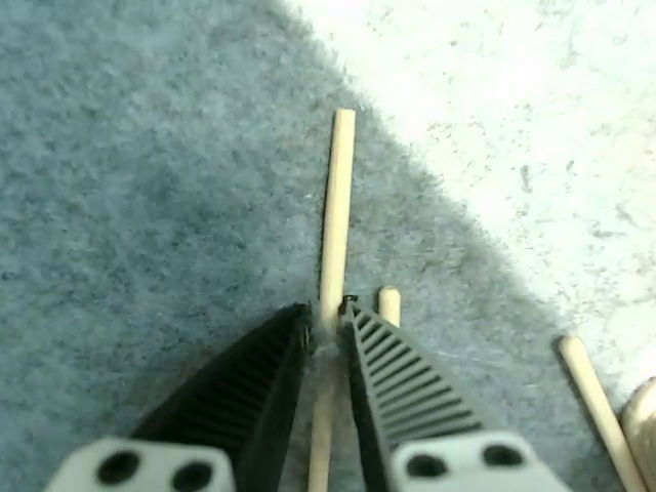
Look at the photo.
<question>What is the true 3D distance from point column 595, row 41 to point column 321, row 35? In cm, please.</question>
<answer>6.2cm.</answer>
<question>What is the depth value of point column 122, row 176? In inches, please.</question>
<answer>4.2in.</answer>
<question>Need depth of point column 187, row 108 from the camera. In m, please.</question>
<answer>0.103m.</answer>
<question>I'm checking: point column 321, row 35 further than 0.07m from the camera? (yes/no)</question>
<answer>Yes.</answer>
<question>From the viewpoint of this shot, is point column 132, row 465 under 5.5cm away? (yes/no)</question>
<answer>No.</answer>
